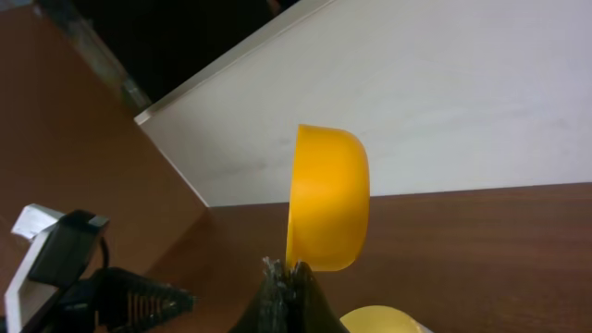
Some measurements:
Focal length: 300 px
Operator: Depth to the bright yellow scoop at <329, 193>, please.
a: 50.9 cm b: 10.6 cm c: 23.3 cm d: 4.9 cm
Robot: b: 10.6 cm
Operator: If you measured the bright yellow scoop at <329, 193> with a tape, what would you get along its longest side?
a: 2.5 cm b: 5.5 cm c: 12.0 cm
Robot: b: 5.5 cm
